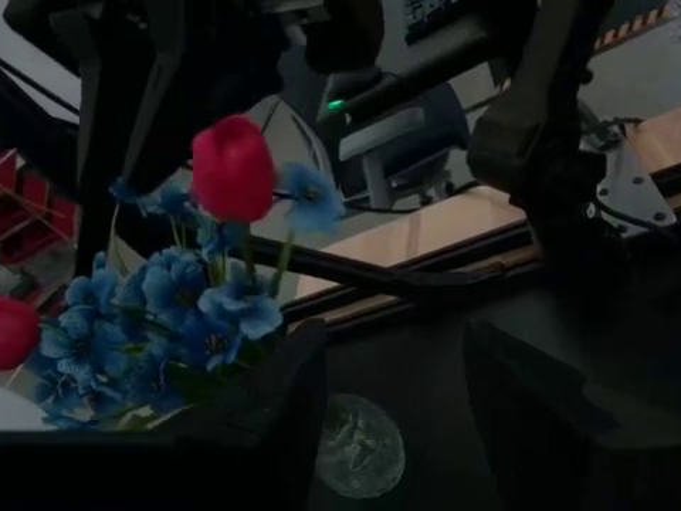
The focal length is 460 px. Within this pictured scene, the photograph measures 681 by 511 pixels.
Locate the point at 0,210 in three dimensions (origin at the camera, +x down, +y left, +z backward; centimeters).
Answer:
(-37.4, 283.8, -390.4)

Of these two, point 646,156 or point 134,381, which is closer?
point 134,381

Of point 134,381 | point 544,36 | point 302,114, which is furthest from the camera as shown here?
point 302,114

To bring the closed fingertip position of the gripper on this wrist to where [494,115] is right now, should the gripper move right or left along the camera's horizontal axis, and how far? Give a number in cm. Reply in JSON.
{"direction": "right", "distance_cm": 10.9}

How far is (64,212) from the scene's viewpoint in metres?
4.002

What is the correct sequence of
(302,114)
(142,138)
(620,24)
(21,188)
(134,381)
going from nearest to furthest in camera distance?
(142,138) → (134,381) → (302,114) → (620,24) → (21,188)

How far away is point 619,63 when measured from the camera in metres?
1.923

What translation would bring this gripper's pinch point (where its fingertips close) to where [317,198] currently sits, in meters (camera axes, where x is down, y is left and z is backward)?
(-0.045, 0.025, -0.101)

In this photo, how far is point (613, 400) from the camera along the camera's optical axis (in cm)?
6.5

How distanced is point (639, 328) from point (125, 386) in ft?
1.189

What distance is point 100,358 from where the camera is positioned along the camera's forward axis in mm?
215

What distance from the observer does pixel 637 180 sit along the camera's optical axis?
42.1 centimetres

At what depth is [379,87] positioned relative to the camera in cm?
83.9

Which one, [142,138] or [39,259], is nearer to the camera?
[142,138]

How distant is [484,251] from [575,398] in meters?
0.434

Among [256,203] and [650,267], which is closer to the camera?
[256,203]

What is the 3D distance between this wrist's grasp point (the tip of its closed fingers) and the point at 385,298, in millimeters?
411

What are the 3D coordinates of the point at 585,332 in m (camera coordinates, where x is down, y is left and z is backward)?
(0.064, -0.204, -0.375)

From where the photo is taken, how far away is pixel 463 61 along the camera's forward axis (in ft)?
2.593

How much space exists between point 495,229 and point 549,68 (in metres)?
0.190

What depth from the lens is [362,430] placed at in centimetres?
35.7

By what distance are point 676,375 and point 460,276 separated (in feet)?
0.655

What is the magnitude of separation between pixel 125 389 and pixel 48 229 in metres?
4.558

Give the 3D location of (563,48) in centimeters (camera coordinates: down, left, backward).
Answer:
(-15.2, -16.5, -33.2)

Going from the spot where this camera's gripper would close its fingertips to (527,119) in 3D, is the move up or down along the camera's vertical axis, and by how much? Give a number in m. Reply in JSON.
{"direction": "up", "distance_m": 0.121}

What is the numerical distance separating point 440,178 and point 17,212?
156.02 inches

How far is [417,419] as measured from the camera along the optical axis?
16.04 inches
